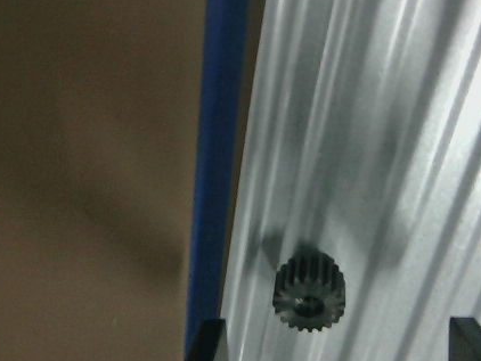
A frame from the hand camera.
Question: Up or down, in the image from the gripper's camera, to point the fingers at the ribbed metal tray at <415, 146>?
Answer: up

